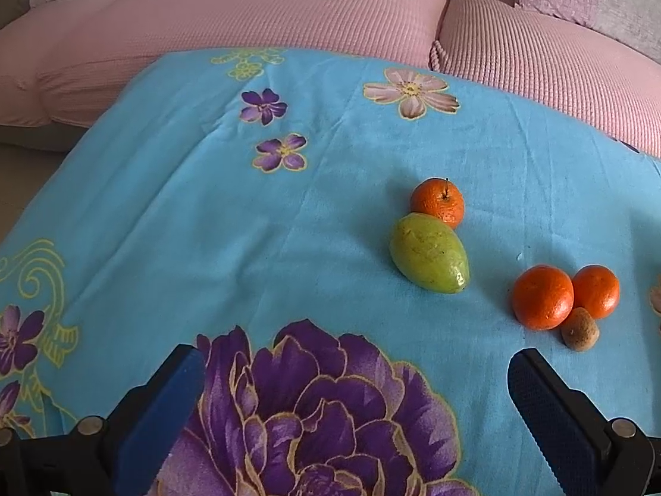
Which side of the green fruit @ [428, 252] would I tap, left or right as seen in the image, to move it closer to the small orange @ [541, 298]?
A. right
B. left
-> B. left
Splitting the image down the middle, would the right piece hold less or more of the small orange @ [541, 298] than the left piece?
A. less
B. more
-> B. more
